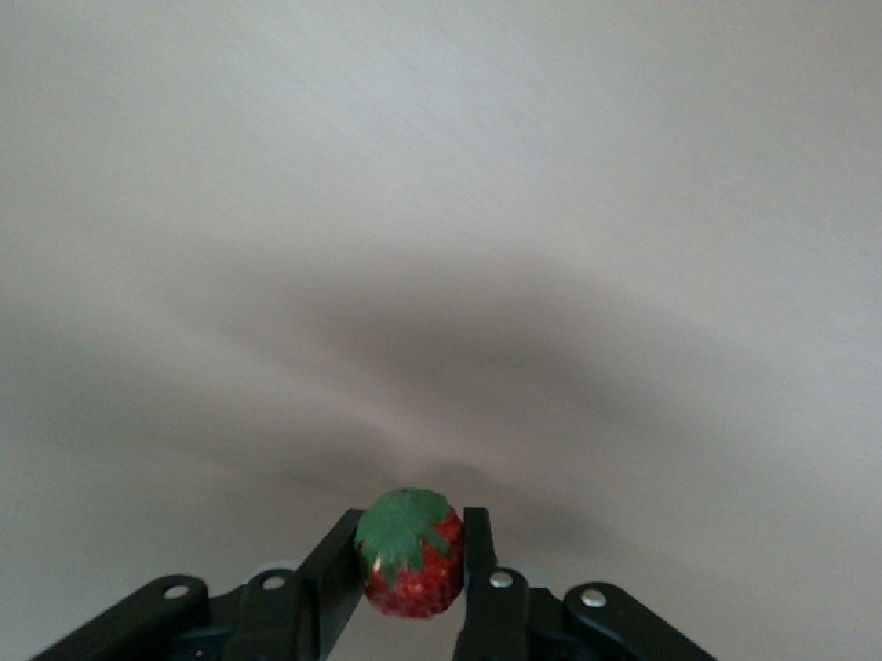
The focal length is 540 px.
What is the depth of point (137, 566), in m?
0.20
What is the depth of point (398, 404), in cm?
18.1
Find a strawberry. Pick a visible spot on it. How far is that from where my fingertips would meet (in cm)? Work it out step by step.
Where the fingertips would meet: at (411, 538), depth ~ 16.4 cm
Strawberry: at (408, 536), depth ~ 13.2 cm
Ahead = object depth - fingertip depth = 13.2 - 16.4 = -3.2 cm
Right of the fingertips ~ 0.1 cm
Down from the fingertips ~ -1.3 cm
Total distance = sqrt(ahead**2 + right**2 + down**2) = sqrt((-3.2)**2 + 0.1**2 + (-1.3)**2) = 3.5 cm
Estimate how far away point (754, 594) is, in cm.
19.7
